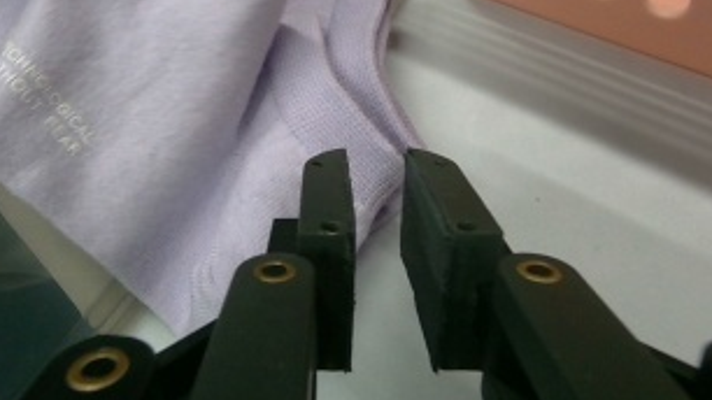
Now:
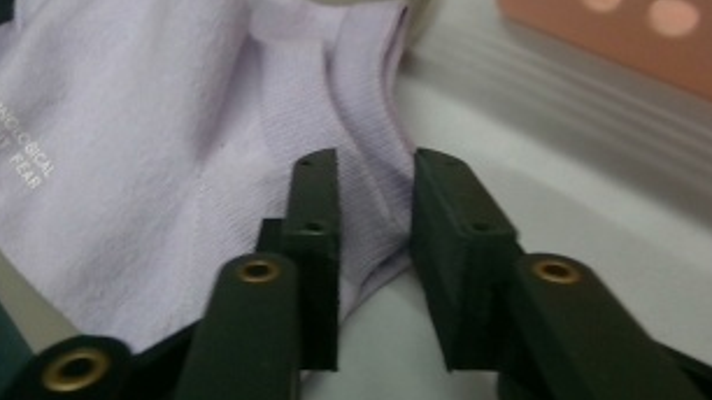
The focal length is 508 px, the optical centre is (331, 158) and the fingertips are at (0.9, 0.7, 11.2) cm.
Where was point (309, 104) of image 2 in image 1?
[312, 74]
